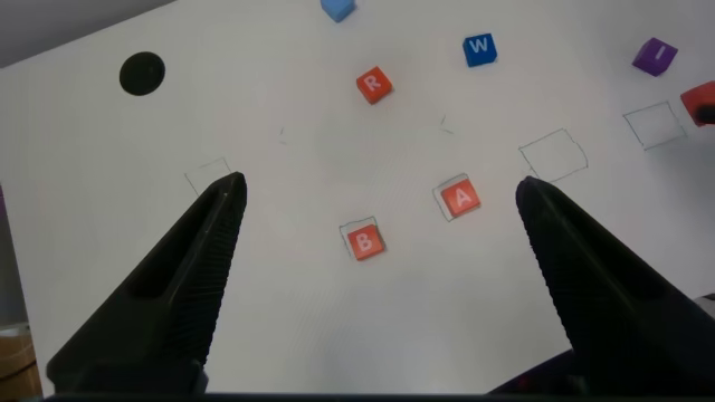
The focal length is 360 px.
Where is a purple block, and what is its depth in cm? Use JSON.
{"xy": [655, 55], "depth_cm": 39.3}
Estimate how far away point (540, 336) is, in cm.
36.3
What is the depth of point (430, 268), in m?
0.382
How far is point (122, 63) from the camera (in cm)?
45.0
